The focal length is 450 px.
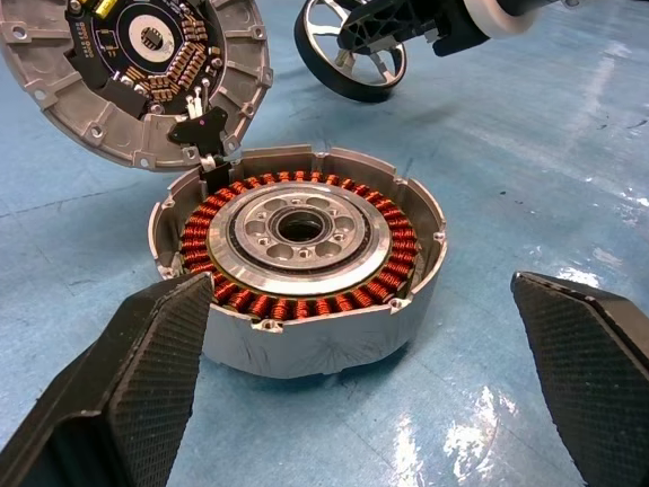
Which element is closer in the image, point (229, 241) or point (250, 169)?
point (229, 241)

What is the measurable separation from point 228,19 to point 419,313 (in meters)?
0.13

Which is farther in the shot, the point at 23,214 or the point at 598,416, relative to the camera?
the point at 23,214

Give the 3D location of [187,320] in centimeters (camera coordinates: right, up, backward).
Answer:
(-2.8, -1.6, -8.9)

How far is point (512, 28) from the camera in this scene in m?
0.22

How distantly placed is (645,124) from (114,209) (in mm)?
348

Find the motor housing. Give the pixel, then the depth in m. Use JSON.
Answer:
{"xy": [298, 263], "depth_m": 0.137}

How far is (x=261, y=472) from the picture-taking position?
114 millimetres

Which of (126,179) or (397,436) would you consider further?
(126,179)

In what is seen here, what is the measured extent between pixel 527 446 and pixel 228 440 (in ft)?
0.28

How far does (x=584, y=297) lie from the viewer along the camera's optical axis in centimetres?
7.8

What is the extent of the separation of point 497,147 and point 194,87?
0.18 metres

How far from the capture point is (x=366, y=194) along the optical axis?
172 millimetres

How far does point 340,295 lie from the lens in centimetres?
13.1

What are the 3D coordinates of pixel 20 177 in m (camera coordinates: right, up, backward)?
(-0.145, 0.032, -0.211)

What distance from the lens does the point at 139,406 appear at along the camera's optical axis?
65mm

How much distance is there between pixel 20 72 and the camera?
5.07 inches

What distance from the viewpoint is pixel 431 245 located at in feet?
0.49

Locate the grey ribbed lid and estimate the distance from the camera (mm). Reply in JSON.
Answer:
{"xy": [128, 62], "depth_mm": 153}
